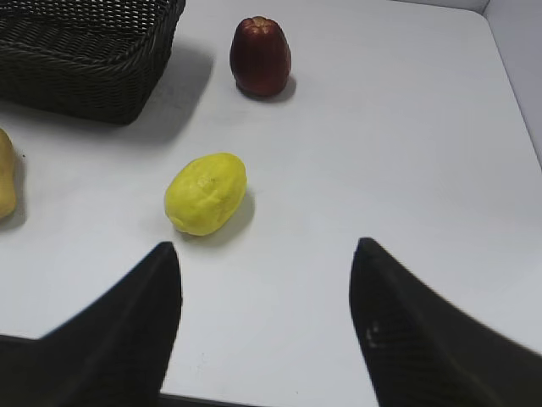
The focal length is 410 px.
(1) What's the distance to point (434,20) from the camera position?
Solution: 555 mm.
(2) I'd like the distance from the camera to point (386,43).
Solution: 522 mm.
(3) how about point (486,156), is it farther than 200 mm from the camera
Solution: Yes.
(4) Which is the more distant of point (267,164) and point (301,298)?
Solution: Point (267,164).
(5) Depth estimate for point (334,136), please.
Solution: 426 mm.
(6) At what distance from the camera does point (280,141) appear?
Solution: 421 mm.
